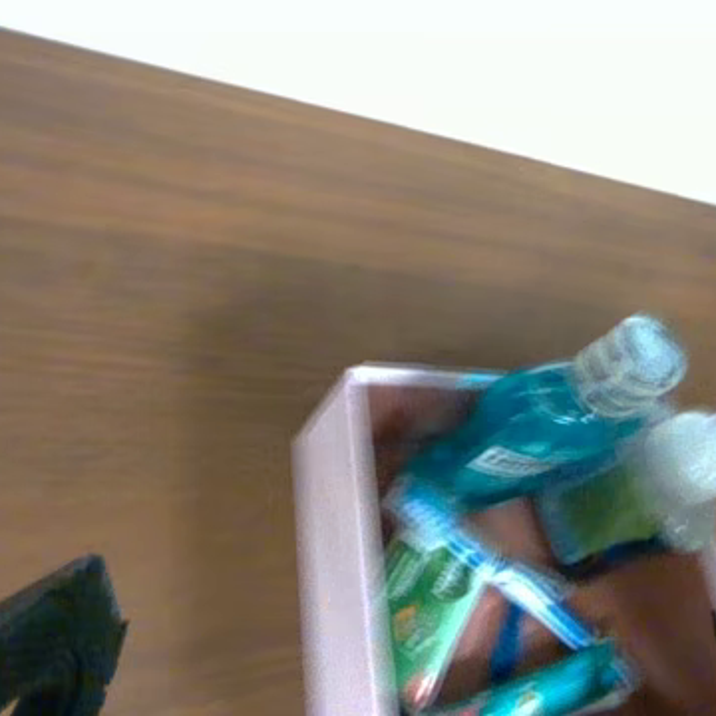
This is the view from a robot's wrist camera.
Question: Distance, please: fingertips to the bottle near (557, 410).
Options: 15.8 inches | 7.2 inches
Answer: 7.2 inches

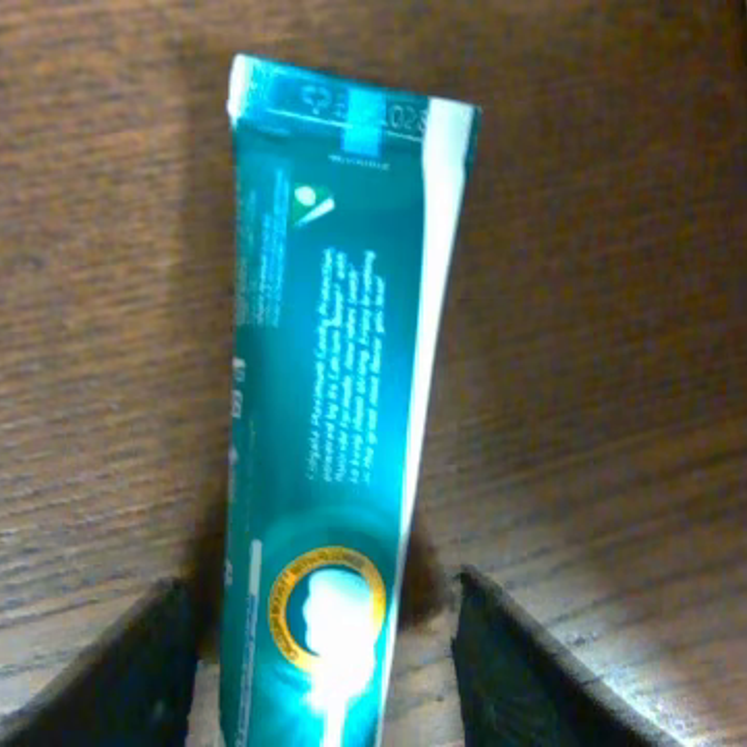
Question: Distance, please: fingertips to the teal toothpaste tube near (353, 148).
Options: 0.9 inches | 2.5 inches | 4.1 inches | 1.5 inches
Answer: 2.5 inches

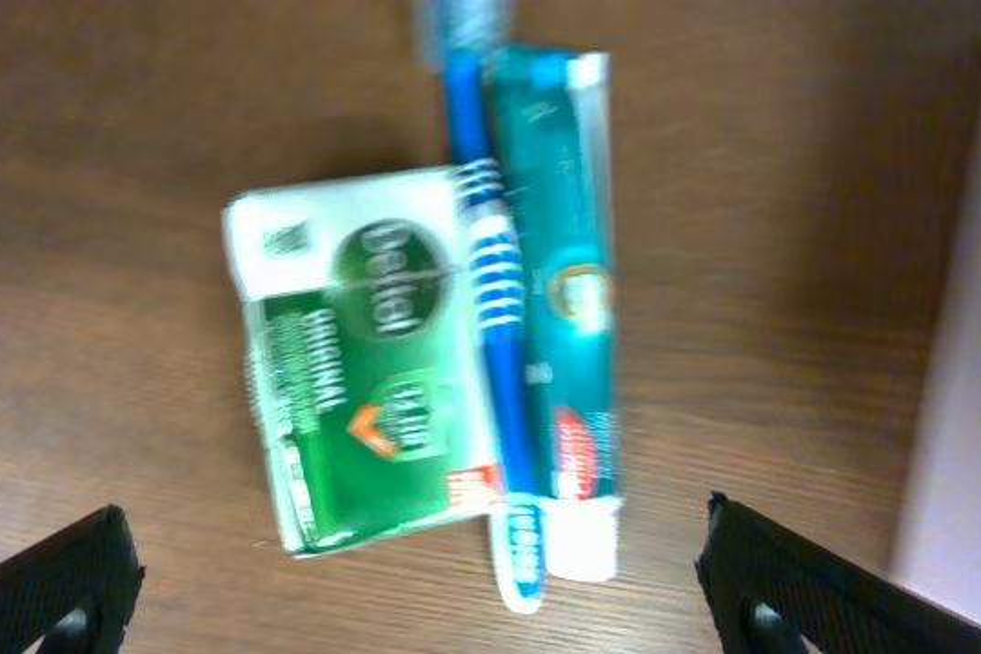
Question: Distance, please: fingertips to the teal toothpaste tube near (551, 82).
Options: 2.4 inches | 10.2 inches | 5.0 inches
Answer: 5.0 inches

